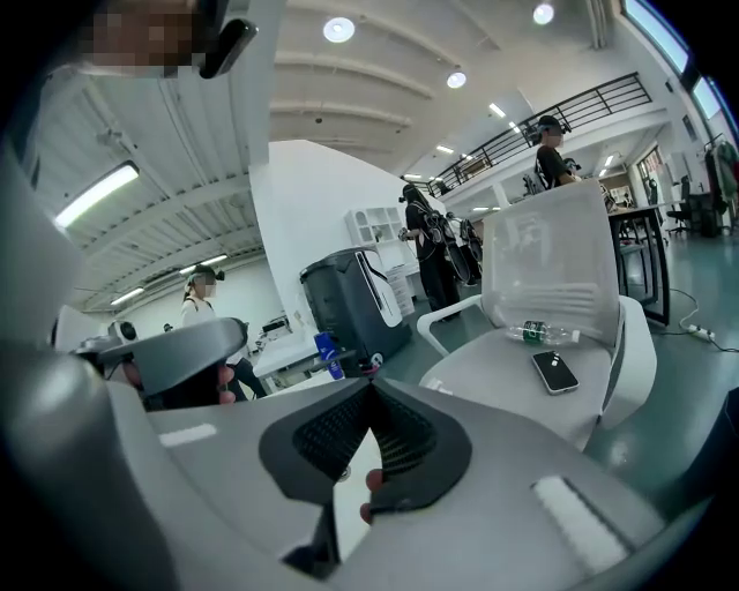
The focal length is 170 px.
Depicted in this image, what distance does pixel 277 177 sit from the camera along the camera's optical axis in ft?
7.129

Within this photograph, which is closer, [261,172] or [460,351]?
[460,351]

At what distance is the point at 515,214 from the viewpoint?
475 millimetres

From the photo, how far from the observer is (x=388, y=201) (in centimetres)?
312.4

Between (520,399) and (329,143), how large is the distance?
7.301m

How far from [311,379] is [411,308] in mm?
2065

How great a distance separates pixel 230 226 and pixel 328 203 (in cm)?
203.2

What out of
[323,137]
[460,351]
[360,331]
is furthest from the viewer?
[323,137]

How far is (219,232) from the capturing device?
267.8cm

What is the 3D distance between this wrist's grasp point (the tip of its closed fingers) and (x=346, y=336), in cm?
134.5

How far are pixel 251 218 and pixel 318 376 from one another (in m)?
3.443

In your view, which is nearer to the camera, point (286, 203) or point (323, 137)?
point (286, 203)

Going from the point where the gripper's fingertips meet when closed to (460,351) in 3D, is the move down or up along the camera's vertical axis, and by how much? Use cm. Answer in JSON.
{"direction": "down", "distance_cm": 15.4}

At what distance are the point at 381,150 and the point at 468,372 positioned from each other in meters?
8.067

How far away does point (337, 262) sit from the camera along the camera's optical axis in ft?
4.478

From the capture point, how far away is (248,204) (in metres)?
2.353

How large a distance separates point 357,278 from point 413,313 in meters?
1.351

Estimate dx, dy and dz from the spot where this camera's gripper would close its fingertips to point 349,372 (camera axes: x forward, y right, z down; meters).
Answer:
(0.226, -0.040, 0.112)

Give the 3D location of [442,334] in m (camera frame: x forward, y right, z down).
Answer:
(1.676, 0.714, 0.439)

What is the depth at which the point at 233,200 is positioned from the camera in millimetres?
2067

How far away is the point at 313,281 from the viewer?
1.474 meters

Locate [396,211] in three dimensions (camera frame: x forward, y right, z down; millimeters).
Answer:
(3088, 450, -1487)

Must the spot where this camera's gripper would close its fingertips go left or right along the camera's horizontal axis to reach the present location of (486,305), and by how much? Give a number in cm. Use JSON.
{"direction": "right", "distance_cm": 45.1}

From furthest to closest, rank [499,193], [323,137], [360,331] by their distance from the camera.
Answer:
1. [323,137]
2. [499,193]
3. [360,331]

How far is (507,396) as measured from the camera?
0.284 meters

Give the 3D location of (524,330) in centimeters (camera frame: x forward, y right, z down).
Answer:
(42.0, 45.7, 12.0)

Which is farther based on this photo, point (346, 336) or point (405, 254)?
point (405, 254)
